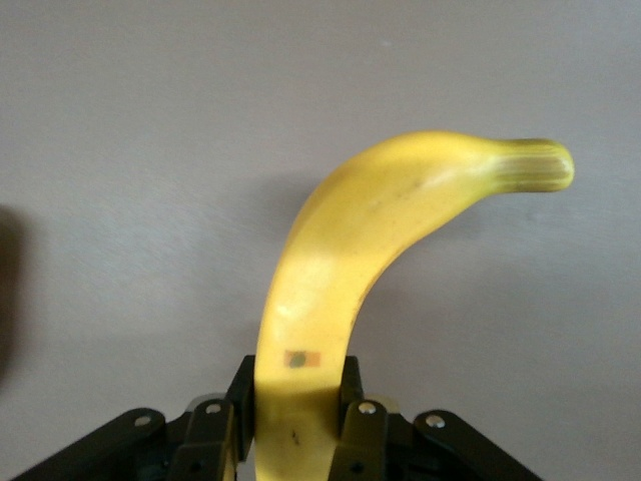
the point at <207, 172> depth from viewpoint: 21.5 centimeters.
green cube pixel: Green cube not visible.
